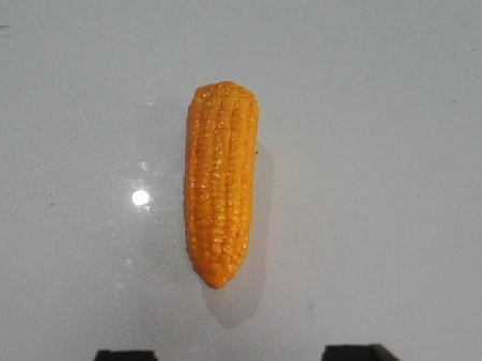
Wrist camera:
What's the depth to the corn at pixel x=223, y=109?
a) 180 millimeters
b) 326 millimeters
b
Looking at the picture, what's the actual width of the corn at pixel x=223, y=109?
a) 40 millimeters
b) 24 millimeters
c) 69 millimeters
a
